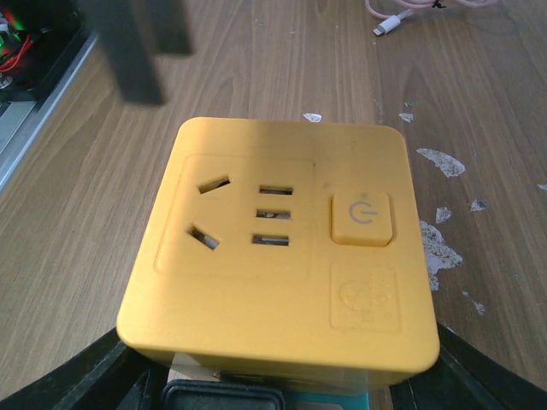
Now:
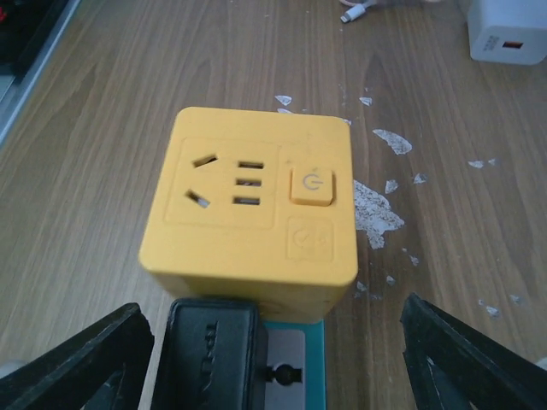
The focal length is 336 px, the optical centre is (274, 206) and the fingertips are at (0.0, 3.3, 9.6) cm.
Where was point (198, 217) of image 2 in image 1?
[204, 263]
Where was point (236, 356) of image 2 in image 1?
out of view
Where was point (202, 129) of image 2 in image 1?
[212, 144]
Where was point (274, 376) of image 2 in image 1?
out of view
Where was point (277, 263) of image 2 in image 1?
[317, 335]
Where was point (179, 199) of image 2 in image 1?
[178, 237]
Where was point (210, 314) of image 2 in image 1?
[218, 407]
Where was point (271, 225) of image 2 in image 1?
[306, 276]
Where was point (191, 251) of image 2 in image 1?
[190, 315]
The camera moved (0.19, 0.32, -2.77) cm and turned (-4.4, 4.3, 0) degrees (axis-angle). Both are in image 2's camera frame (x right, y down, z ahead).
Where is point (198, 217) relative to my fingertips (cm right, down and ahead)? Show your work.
Same point in image 1: (204, 263)
Lens distortion: small
Corrected for the turn = (204, 263) rotated by (4.4, -4.3, 0) degrees = (178, 238)
Disparity in y = 238 - 217 = 21 px
Pixels from centre = 238 - 206 = 32 px
Depth = (focal length * move down - pixels from centre * move ahead) / disparity = (336 * 0.32 - 32 * (-2.77)) / 21 = (107.52 - (-88.64)) / 21 = 196.16 / 21 = 9.3 cm
Right of the camera = (x - centre x) * depth / focal length = (198 - 274) * 9.3 / 336 = -2.1 cm
Down from the camera = (y - centre y) * depth / focal length = (217 - 206) * 9.3 / 336 = 0.3 cm
From the fingertips = (right, down, depth) - fingertips = (-2.1, 0.3, 9.3) - (0.0, 3.3, 9.6) = (-2.1, -3.0, -0.3) cm
Between the fingers? no
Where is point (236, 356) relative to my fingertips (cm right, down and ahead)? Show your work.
Same point in image 1: out of view, so can't triangulate
Depth by eye ~ 8.8 cm
Right of the camera = (x - centre x) * depth / focal length = (236 - 274) * 8.8 / 336 = -1.0 cm
Down from the camera = (y - centre y) * depth / focal length = (356 - 206) * 8.8 / 336 = 3.9 cm
From the fingertips = (right, down, depth) - fingertips = (-1.0, 3.9, 8.8) - (0.0, 3.3, 9.6) = (-1.0, 0.6, -0.8) cm
Between the fingers? yes
